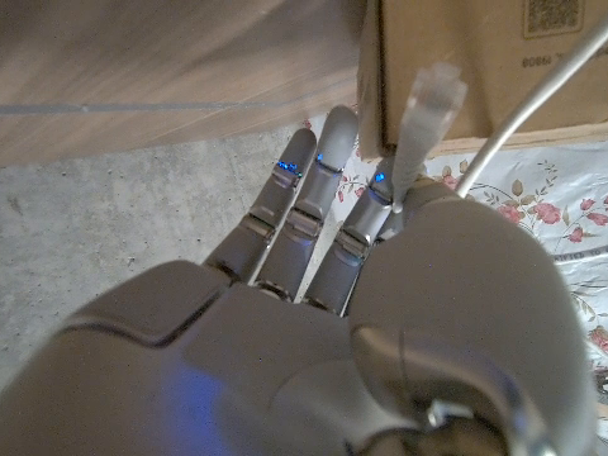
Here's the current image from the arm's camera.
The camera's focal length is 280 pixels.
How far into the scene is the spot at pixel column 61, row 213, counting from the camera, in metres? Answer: 0.37 m.
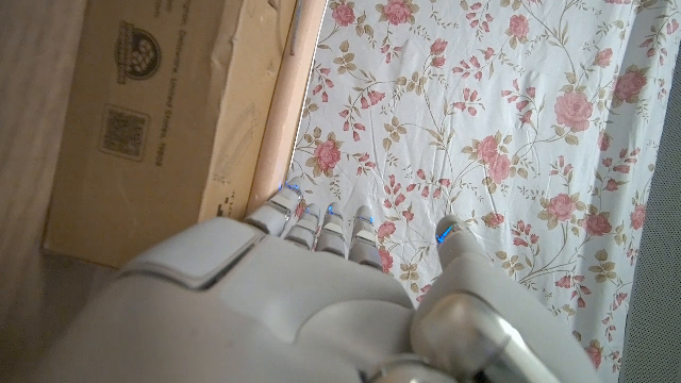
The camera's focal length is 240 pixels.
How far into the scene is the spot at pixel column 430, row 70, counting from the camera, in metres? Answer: 0.54 m.
